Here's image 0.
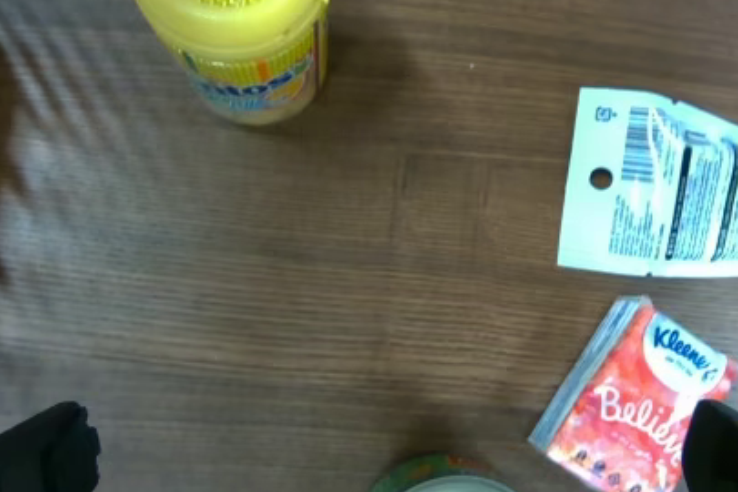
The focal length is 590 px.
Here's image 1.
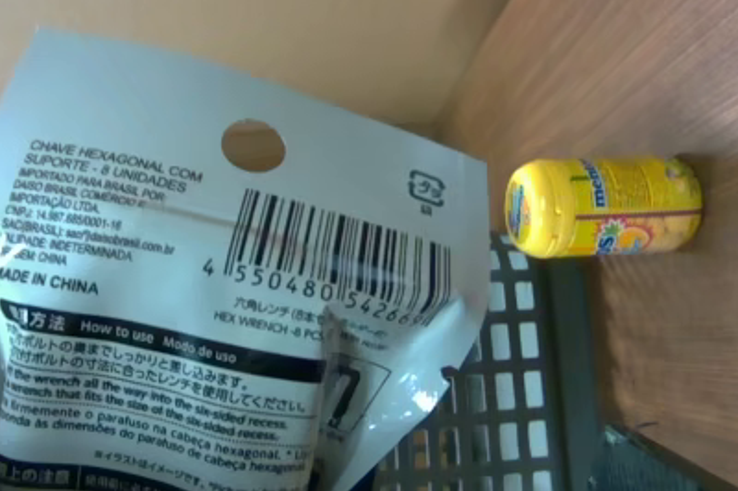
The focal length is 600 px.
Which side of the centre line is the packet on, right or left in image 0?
Right
